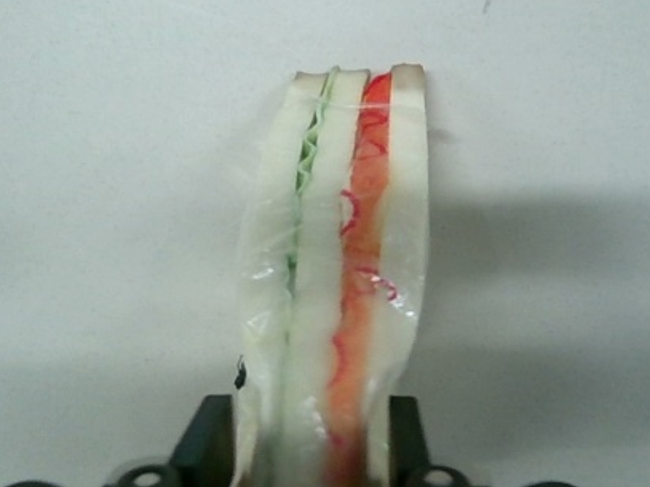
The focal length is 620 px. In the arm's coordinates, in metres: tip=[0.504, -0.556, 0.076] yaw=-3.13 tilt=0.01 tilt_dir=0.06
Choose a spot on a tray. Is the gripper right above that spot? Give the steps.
Tray: pixel (83, 16)
Spot straight below the gripper: (312, 426)
Offset right in the image ≈ -0.083 m
Offset up in the image ≈ 0.117 m
Image right, in the arm's axes = (cos(yaw), sin(yaw)) = (cos(-3.13), sin(-3.13)) = (-1.000, -0.012)
Image up, in the arm's axes = (-sin(yaw), cos(yaw)) = (0.012, -1.000)
Move = offset right * image right + offset up * image up = -0.083 * (-1.000, -0.012) + 0.117 * (0.012, -1.000) = (0.084, -0.116) m
Goal = tip + move = (0.504, -0.556) + (0.084, -0.116) = (0.588, -0.672) m
Distance to move = sqrt(0.084^2 + (-0.116)^2) = 0.143 m
Lined up (within 0.02 m)? 0.143 >= 0.02, so no
